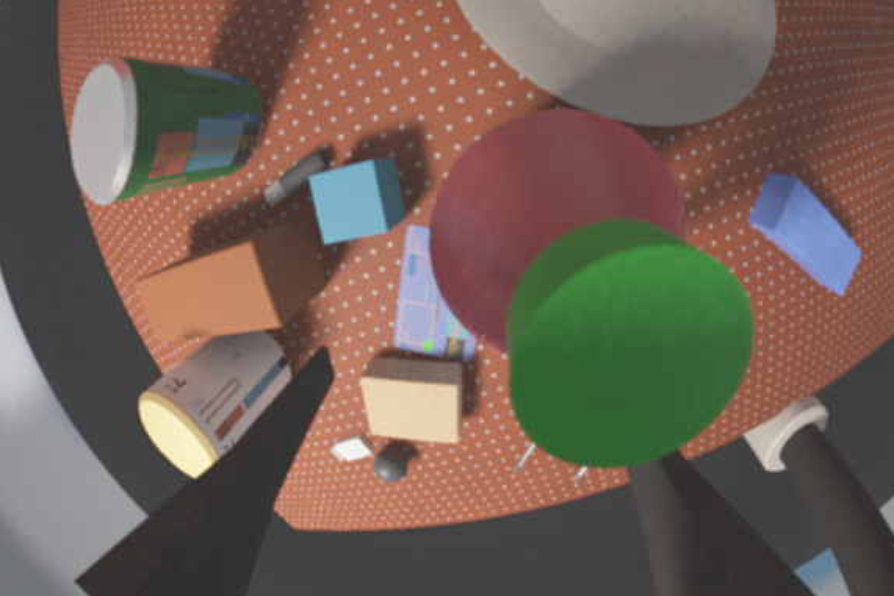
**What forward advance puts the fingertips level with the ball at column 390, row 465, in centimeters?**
6

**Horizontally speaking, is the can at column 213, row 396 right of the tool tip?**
No.

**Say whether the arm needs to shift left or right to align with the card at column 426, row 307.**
left

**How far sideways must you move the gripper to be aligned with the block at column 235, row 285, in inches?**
left: 5

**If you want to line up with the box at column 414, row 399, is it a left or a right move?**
left

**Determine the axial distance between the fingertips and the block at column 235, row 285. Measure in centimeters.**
3

